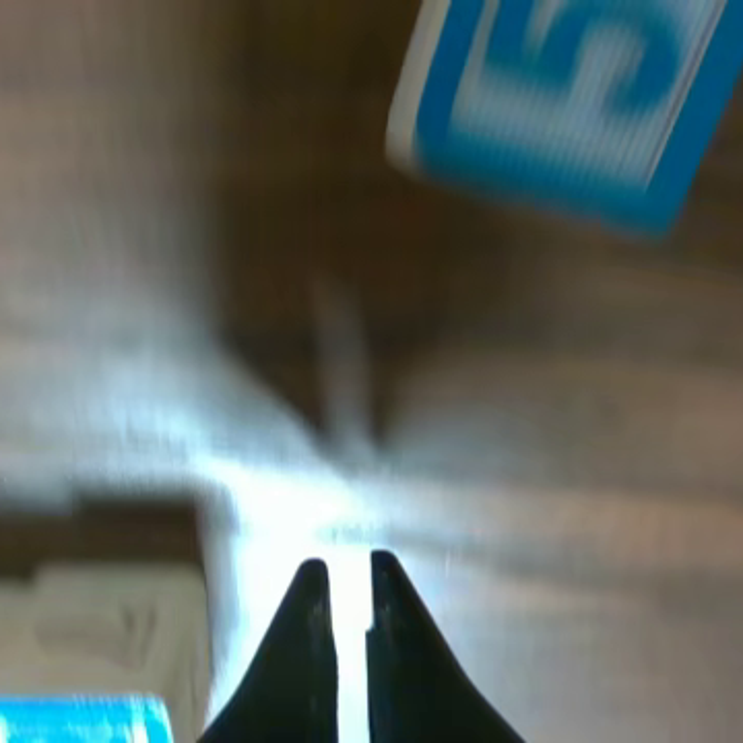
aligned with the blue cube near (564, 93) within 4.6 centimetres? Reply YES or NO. NO
